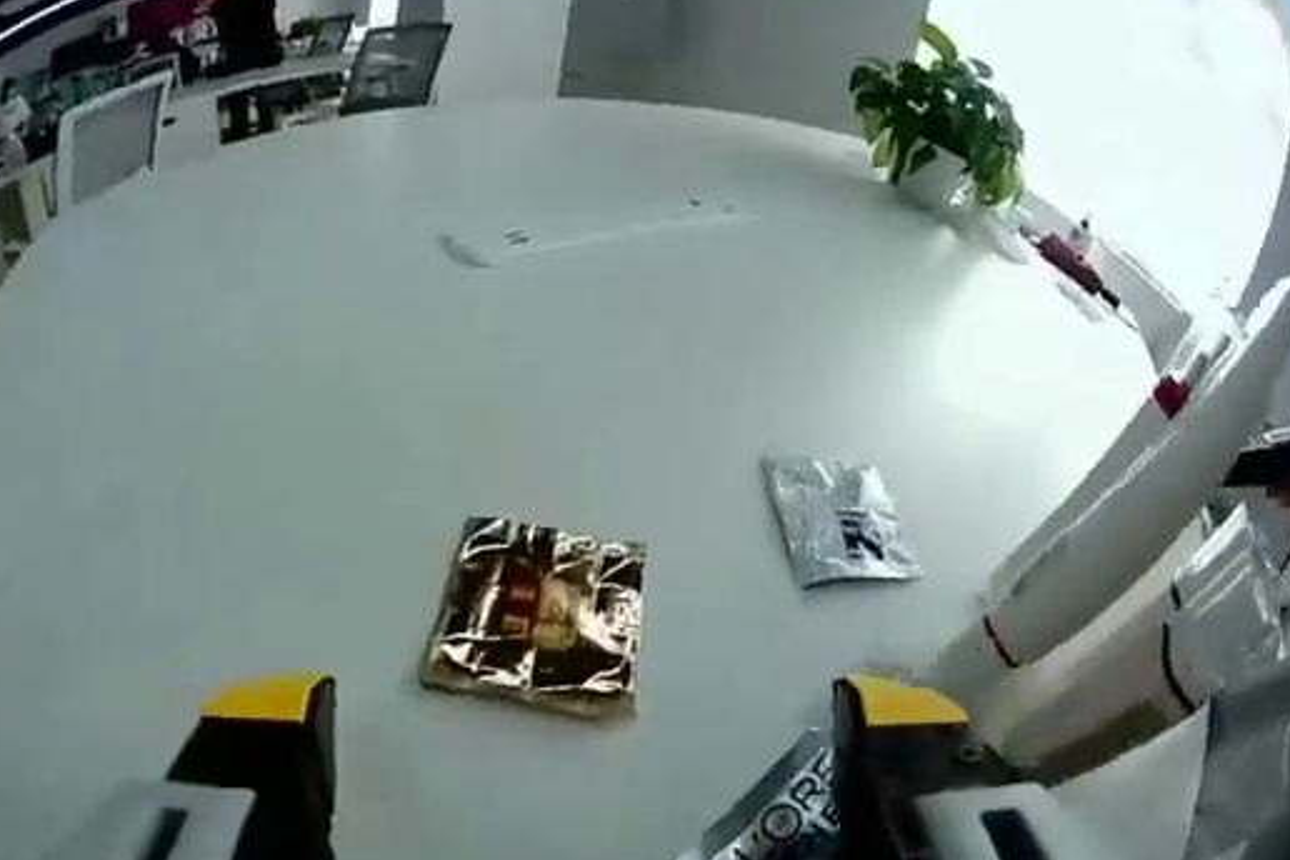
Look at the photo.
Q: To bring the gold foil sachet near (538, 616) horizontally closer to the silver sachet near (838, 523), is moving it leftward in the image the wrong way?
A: yes
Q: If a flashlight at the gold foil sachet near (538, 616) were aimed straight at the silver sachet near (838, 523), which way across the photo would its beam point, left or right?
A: right
